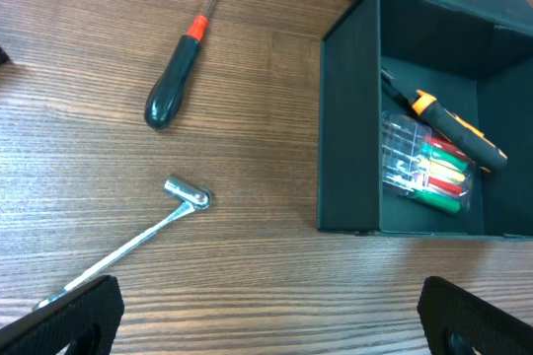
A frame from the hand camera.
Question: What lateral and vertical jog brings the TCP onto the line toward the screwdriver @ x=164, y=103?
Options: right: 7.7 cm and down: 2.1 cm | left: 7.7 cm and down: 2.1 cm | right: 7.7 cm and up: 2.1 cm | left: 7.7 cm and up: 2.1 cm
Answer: left: 7.7 cm and up: 2.1 cm

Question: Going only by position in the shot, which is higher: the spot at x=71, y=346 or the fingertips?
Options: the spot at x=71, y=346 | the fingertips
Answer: the fingertips

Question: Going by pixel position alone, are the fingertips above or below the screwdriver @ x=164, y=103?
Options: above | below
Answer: below

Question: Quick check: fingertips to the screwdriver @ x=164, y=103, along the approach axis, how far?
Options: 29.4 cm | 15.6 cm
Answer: 15.6 cm

